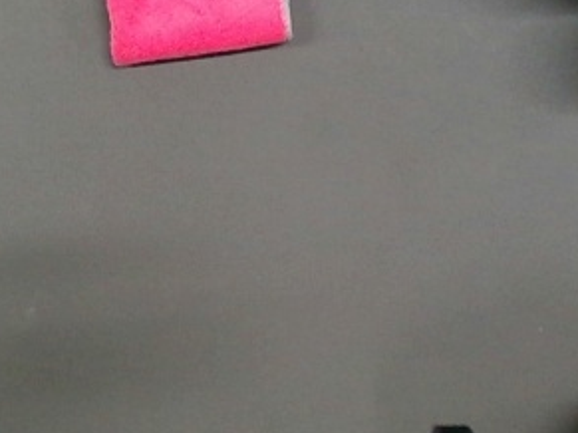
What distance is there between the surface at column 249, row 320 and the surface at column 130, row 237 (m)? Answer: about 0.108 meters
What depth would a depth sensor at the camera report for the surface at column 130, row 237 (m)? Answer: about 0.554 meters
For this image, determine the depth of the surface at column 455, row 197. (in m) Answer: about 0.565 meters
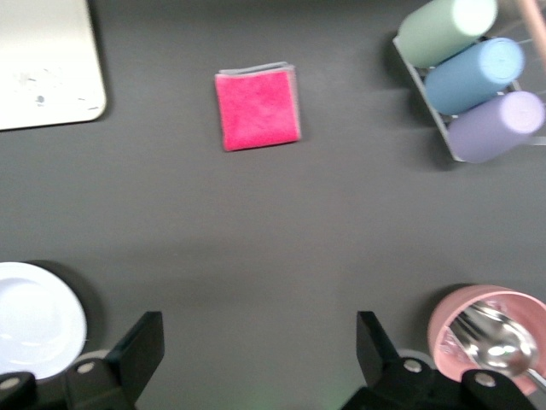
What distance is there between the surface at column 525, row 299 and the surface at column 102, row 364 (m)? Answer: about 0.621 meters
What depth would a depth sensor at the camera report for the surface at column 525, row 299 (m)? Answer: about 0.521 meters
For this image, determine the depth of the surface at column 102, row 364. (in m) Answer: about 0.110 meters
